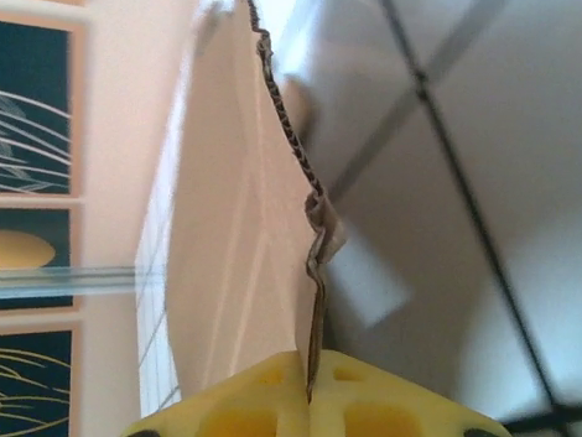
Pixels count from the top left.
Identify whichever of the spot at pixel (201, 355) and the spot at pixel (146, 154) lies farther from the camera.
Answer:
spot at pixel (146, 154)
Identify whichever of the spot at pixel (129, 133) and the spot at pixel (389, 271) lies farther from the camera.
Answer:
spot at pixel (129, 133)
Identify whichever of the spot at pixel (333, 339) and the spot at pixel (560, 22) lies farther from the camera.
Answer:
spot at pixel (333, 339)
What distance separates the spot at pixel (542, 232) from the camera? (in centimetres) Leave out the unit.
Answer:
11.4
